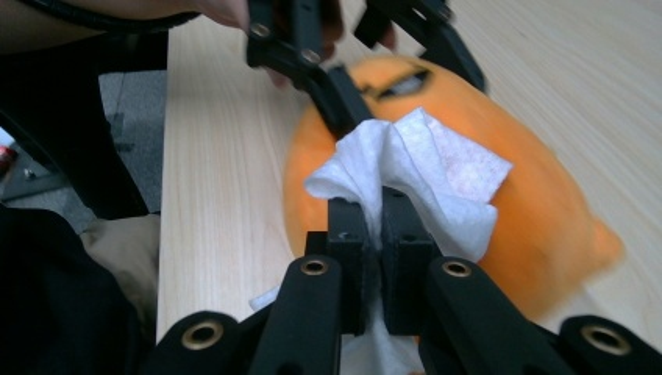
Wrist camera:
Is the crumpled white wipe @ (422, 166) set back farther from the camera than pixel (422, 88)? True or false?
false
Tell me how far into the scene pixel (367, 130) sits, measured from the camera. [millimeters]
97 mm
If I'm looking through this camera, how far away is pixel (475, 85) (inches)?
6.3 in
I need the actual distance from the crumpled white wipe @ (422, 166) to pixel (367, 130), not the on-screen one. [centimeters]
1.9 cm
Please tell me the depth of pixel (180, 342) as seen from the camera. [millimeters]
52 mm
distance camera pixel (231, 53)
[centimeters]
34.3 cm
